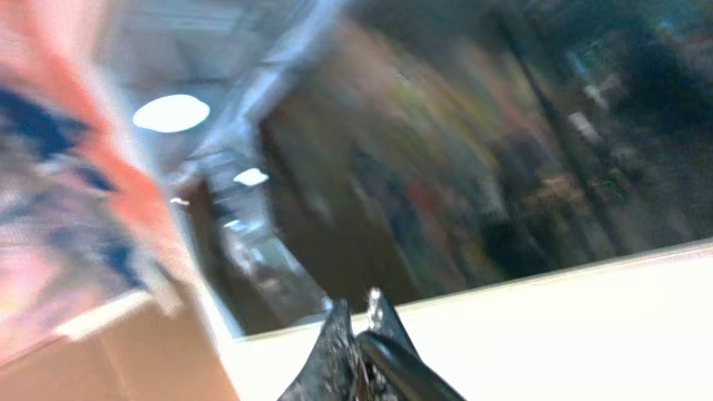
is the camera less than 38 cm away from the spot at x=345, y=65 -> no
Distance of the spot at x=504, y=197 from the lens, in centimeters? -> 54.1 cm
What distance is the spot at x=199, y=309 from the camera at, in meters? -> 1.024 m
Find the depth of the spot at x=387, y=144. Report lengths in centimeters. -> 67.7 cm
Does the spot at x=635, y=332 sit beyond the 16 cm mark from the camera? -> yes
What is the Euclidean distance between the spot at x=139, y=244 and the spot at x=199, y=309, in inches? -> 9.6 in
